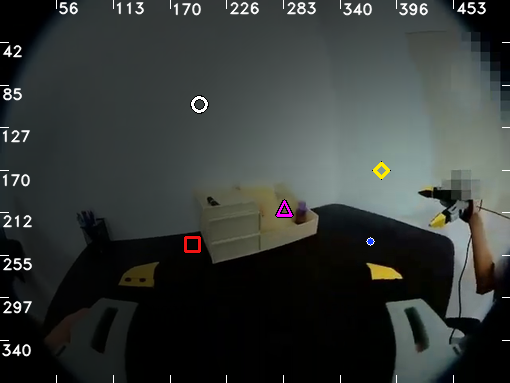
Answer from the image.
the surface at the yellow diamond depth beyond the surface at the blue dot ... 19.2 centimeters
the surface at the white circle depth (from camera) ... 47.5 centimeters
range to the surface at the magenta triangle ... 58.9 centimeters
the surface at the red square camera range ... 46.3 centimeters
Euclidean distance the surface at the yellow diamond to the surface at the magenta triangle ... 50.3 centimeters
